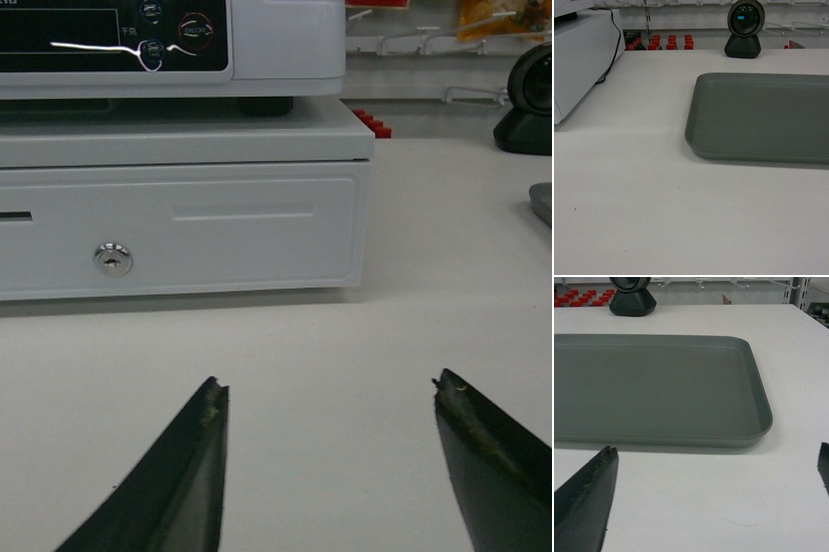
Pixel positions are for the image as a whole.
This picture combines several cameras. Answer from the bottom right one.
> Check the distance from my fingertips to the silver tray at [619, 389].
267 millimeters
